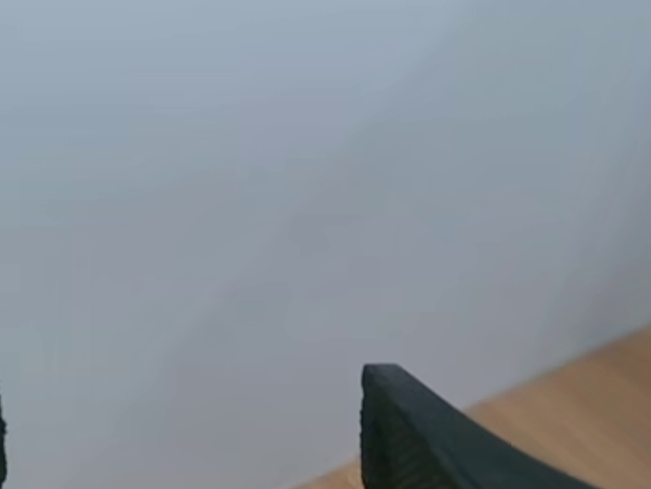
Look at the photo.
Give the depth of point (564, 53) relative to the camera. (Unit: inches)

21.2 in

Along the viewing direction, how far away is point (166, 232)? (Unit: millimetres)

419 mm

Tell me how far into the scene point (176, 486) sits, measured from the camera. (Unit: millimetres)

497 mm

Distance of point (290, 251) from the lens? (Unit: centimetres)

47.3 cm

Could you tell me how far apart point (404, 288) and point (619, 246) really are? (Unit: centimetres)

25.0 cm

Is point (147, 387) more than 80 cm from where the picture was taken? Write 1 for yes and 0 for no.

0

